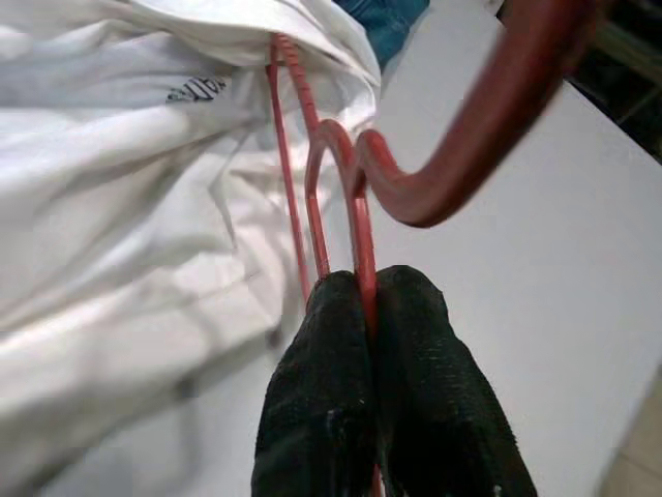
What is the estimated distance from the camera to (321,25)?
242 millimetres

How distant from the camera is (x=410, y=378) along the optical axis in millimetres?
62

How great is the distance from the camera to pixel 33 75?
20.0cm

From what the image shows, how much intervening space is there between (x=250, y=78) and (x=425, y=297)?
0.221 metres

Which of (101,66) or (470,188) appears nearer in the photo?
(470,188)

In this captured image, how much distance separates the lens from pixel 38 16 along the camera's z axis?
8.73 inches

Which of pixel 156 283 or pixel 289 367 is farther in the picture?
pixel 156 283

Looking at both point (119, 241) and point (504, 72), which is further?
point (119, 241)

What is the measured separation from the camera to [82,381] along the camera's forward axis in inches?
5.76

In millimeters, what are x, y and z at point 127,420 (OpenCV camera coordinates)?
(-79, 68, 161)

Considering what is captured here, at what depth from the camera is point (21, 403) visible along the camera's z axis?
0.130 metres

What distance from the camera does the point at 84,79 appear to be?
0.210m

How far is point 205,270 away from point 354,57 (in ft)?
0.520

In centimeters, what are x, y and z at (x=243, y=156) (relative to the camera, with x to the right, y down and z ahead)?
(-5.0, -5.0, 23.4)

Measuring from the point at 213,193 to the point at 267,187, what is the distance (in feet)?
0.117

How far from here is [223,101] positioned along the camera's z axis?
239mm
